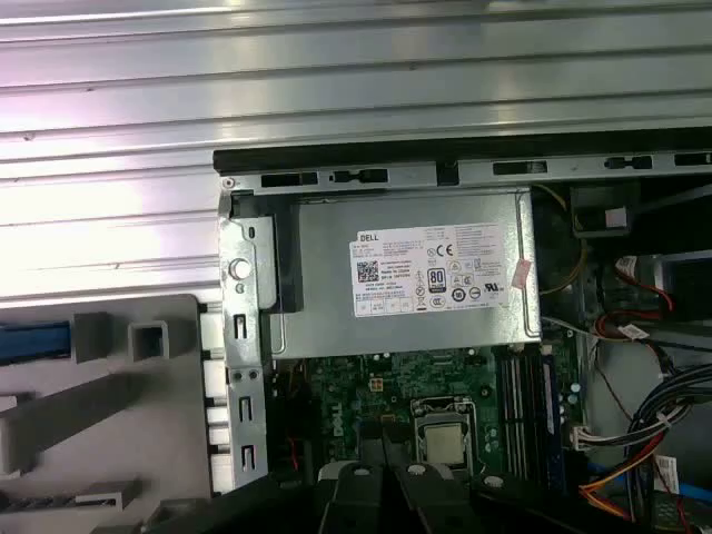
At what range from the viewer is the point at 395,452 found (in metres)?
0.14

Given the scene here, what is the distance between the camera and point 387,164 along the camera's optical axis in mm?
212

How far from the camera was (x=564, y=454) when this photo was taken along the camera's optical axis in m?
0.34

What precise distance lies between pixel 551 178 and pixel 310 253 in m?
0.12

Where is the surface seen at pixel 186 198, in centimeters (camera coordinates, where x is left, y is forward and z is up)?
(14.3, 37.6, 6.4)

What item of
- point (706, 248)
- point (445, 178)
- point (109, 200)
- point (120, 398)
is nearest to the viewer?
point (445, 178)

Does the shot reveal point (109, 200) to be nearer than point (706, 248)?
No

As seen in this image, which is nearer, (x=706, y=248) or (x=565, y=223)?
(x=706, y=248)

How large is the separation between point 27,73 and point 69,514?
37.5cm

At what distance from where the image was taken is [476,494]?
105mm

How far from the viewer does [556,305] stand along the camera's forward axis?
1.208 ft

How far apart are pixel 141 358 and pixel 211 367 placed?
0.188 ft

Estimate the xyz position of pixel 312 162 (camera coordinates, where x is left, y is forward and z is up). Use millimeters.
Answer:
(20, 210, 53)

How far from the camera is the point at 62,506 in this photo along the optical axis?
34.1 cm

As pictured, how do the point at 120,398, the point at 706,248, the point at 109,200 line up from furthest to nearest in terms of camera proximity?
the point at 109,200 → the point at 120,398 → the point at 706,248

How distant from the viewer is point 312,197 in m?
0.22

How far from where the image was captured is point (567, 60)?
15.18 inches

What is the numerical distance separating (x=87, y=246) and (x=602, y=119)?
0.46 m

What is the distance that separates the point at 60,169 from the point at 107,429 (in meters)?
0.23

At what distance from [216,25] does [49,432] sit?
34.0 cm

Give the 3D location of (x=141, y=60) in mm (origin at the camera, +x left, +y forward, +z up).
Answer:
(185, 380, 185)

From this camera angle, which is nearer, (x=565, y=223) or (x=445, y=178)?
(x=445, y=178)

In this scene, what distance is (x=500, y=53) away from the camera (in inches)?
15.15
